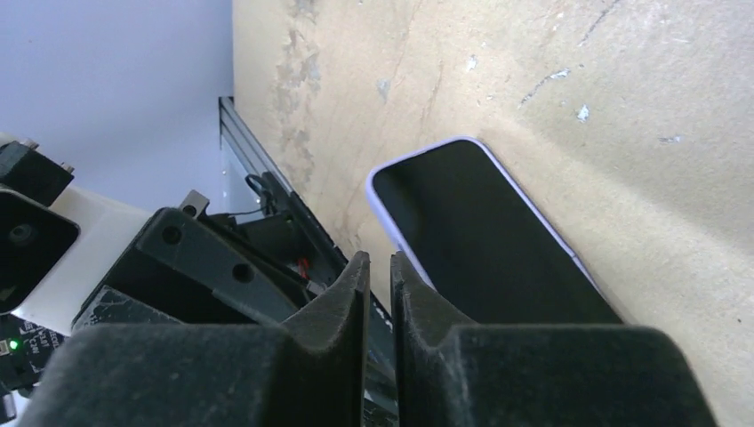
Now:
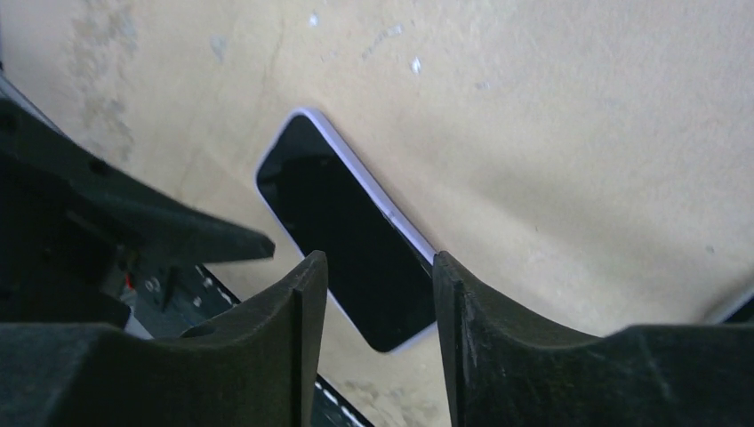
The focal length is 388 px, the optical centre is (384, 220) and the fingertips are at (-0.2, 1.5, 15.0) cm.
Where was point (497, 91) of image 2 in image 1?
[691, 148]
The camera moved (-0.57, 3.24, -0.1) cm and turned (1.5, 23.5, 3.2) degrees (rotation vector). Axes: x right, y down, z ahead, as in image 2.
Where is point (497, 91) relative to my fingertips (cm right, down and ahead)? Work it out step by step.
In image 1: (691, 148)
Lens distortion: small
Corrected for the turn = (691, 148) rotated by (-1.5, -23.5, -3.2) degrees = (483, 161)
Shift in y = 161 - 91 = 70 px
Pixels from centre = 161 - 220 = -59 px
Depth = (focal length × move down - pixels from centre × move ahead) / shift = (388 × 3.24 - (-59) × (-0.1)) / 70 = (1257.12 - 5.9) / 70 = 1251.22 / 70 = 17.9 cm
Right of the camera = (x - centre x) × depth / focal length = (497 - 384) × 17.9 / 388 = 5.2 cm
Down from the camera = (y - centre y) × depth / focal length = (91 - 220) × 17.9 / 388 = -6.0 cm
Offset = (right, down, depth) - fingertips = (5.2, -6.0, 17.9) - (-0.2, 1.5, 15.0) = (5.4, -7.5, 2.9) cm
Between the fingers? no
